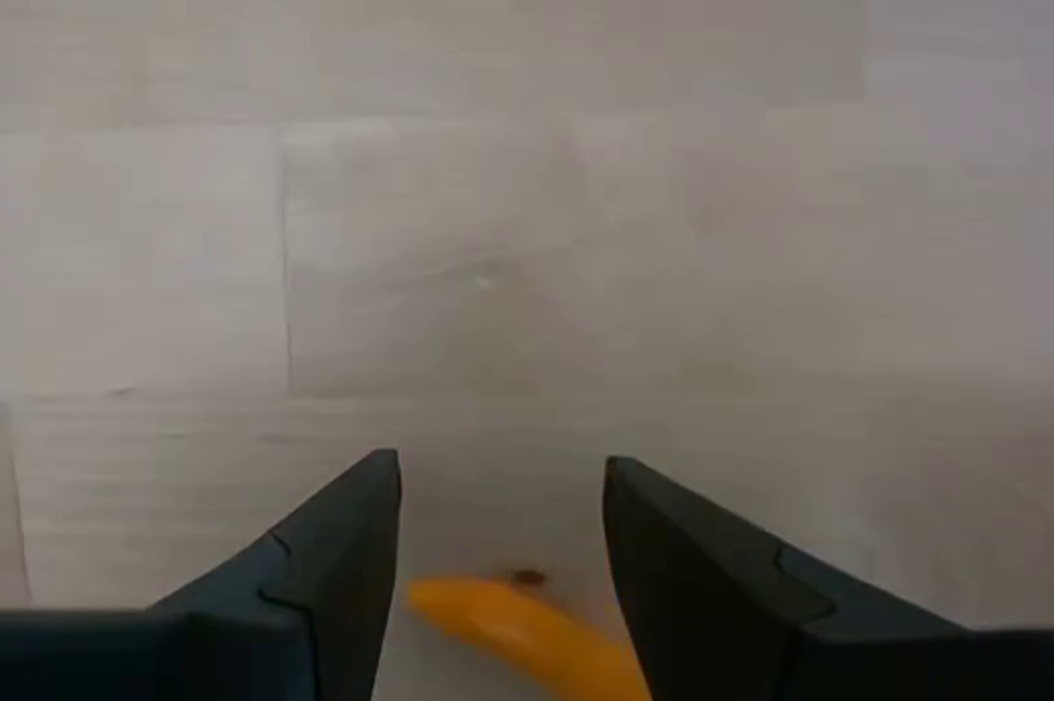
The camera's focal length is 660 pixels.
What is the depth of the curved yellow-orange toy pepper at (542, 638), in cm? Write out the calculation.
True span ≈ 1.1 cm
Endpoints: (524, 669), (559, 612)
Span in the image = √((559 - 524)² + (669 - 612)²) = 67 px
Distance = focal length · true span / span in the image = 660 · 1.1 / 67 = 10.8 cm
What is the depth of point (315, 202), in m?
0.11
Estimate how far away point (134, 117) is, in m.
0.11
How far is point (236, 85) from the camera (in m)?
0.11
